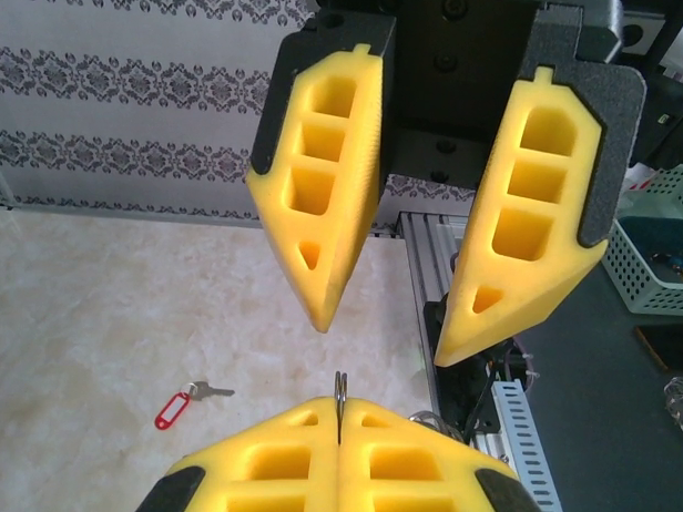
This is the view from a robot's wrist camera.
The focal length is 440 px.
Question: In this picture, how far from the camera is point (566, 254)?
(A) 58 mm
(B) 90 mm
Answer: B

Question: In this picture, how far from the camera is point (99, 333)?
(A) 354 mm
(B) 571 mm
(C) 923 mm
(D) 1492 mm
Answer: B

Question: In this picture, how far from the camera is point (676, 80)?
(A) 362 mm
(B) 233 mm
(C) 564 mm
(D) 879 mm
Answer: A

Question: In this picture, how far from the camera is point (627, 146)?
(A) 92 mm
(B) 23 mm
(C) 46 mm
Answer: A

Question: In this picture, how far from the camera is point (297, 278)?
(A) 52 mm
(B) 98 mm
Answer: B

Question: In this picture, how far from the camera is point (480, 466)?
(A) 65 mm
(B) 115 mm
(C) 364 mm
(D) 205 mm
Answer: A

Question: Camera-to-point (246, 398) range?
(A) 532 mm
(B) 101 mm
(C) 305 mm
(D) 175 mm
Answer: A

